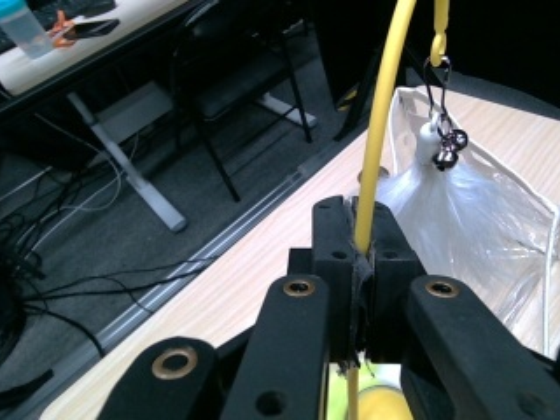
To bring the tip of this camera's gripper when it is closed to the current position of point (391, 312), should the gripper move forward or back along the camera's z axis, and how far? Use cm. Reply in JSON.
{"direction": "back", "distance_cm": 3.0}

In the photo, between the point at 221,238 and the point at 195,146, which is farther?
the point at 195,146

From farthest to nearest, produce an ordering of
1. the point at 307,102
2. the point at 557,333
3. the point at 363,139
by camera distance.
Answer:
the point at 307,102
the point at 363,139
the point at 557,333

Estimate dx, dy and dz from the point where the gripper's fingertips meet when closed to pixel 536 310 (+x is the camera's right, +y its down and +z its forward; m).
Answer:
(0.260, 0.103, 0.277)

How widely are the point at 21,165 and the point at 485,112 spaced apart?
7.097ft

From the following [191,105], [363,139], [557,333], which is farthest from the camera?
[191,105]

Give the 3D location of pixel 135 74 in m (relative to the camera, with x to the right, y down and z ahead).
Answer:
(-0.638, -0.604, 1.749)

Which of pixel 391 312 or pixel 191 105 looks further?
pixel 191 105

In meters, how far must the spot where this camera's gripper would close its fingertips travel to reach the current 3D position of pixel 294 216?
0.474

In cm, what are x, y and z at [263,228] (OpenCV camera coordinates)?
(-2.4, 2.8, 58.8)

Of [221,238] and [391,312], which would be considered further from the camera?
[221,238]

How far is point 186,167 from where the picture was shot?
186.5 cm

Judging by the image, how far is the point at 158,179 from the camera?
186.7 centimetres

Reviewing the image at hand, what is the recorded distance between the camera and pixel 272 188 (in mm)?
1594

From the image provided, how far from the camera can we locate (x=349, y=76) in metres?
1.680

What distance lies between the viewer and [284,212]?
59.8 cm

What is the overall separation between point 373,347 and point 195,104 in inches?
52.58

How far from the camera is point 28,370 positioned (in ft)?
4.434

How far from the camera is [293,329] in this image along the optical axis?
2.43 inches

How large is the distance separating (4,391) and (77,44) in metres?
1.130

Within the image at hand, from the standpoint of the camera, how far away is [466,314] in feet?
0.205

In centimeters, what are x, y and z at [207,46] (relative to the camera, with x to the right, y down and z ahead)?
(-21.1, -48.1, 113.7)

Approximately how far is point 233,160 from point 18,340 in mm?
1065

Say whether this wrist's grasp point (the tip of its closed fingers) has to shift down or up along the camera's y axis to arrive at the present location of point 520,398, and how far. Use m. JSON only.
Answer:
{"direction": "down", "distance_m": 0.017}

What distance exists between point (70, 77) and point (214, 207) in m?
0.763

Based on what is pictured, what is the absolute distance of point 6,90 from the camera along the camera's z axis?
105.6 cm

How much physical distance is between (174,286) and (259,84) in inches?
30.92
